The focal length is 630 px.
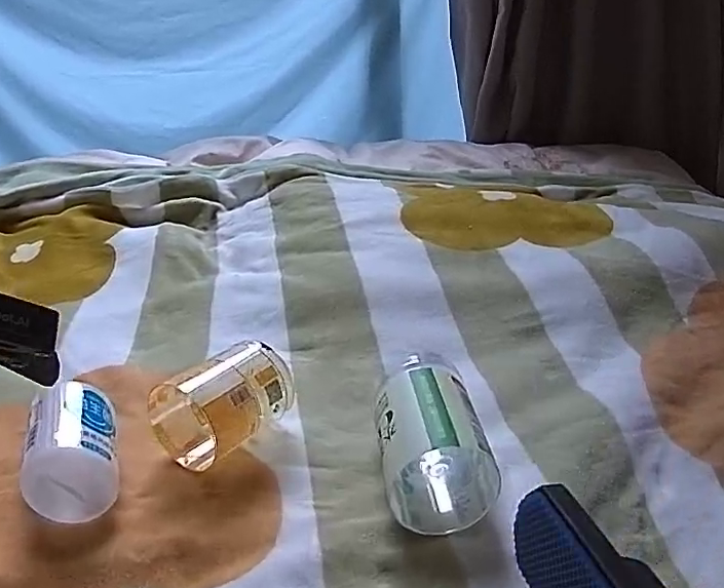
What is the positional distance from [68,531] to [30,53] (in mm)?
1119

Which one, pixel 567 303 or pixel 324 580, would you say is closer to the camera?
pixel 324 580

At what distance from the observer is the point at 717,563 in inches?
12.47

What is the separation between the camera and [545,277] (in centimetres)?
58.4

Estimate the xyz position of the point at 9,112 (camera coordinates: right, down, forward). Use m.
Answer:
(-0.723, -0.394, 1.141)

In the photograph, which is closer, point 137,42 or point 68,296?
point 68,296

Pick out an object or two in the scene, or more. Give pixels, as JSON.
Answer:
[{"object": "clear green-labelled cup", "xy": [436, 444]}]

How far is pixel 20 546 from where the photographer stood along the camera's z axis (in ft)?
1.04

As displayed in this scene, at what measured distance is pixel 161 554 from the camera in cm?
32.2

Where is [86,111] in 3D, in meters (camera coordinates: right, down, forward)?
(-0.552, -0.383, 1.172)

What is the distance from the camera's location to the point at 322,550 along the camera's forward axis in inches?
12.90

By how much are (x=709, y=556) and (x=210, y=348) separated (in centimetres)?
42.0

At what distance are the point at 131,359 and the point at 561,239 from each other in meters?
0.45

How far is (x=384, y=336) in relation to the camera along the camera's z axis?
1.781ft

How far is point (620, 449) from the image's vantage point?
0.40 meters

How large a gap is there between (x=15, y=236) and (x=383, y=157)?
576 millimetres

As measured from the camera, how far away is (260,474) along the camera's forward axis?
387mm

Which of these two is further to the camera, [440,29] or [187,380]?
[440,29]
